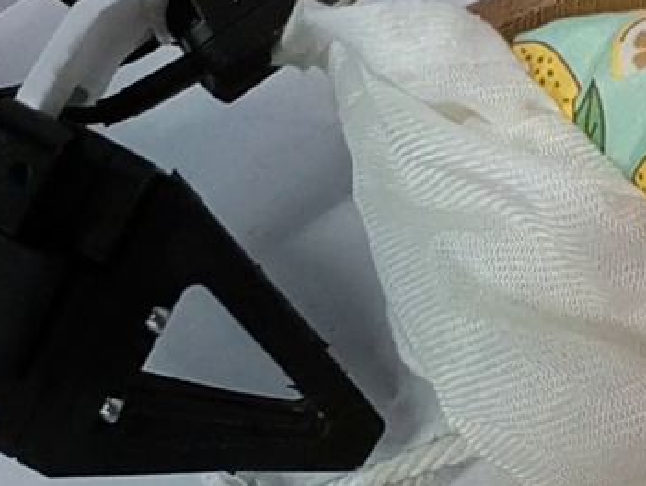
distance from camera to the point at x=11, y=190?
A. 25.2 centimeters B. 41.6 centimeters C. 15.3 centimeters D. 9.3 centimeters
D.
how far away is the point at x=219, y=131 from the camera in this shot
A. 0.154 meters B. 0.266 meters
B.
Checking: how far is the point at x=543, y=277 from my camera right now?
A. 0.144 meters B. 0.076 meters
B.
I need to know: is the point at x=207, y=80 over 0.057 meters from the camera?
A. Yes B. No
A.
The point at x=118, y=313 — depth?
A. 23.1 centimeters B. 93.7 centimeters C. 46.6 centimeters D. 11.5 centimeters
D.
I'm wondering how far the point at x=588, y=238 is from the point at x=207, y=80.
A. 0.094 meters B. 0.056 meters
A.
